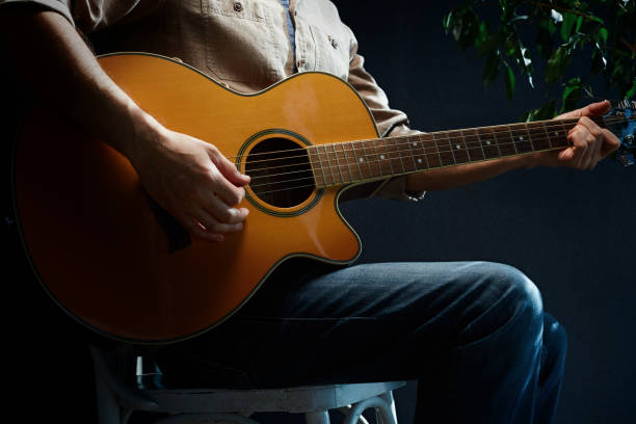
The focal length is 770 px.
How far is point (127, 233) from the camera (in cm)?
90.3
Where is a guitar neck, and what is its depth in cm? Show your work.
Pixel: (432, 150)
Endpoints: (312, 168), (603, 125)
Span in pixels = √((603 − 312)² + (168 − 125)²) = 294 px
Actual span ≈ 42.0 cm
Distance from the camera = focal length × actual span ÷ span in pixels = 770 × 42.0 ÷ 294 = 110.0 cm
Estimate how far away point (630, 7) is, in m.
1.304
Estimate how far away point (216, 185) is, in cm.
90.5
